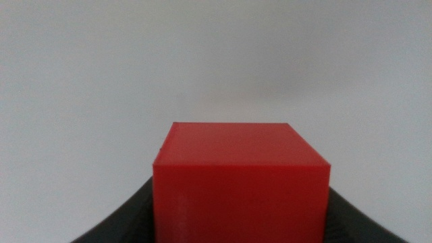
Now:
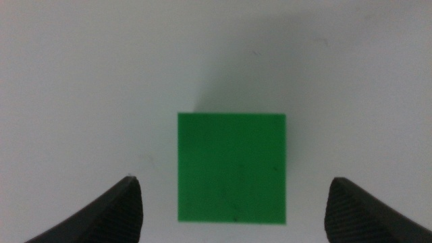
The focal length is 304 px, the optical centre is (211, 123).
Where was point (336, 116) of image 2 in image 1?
out of view
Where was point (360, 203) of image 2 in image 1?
on the gripper
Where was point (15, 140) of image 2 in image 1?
out of view
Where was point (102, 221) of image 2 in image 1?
on the gripper
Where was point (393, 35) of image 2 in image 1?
out of view
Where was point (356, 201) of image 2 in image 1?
on the gripper
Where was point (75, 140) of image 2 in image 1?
out of view
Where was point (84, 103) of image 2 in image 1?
out of view
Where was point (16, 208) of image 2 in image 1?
out of view
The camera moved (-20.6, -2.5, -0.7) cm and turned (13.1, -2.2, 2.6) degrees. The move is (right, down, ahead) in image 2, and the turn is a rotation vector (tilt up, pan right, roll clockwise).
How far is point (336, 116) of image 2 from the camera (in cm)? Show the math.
In image 1: out of view, so can't triangulate
Depth ≈ 17.9 cm
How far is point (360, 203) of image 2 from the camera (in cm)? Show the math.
In image 1: it moves with the camera, so can't triangulate
Depth ≈ 9.5 cm
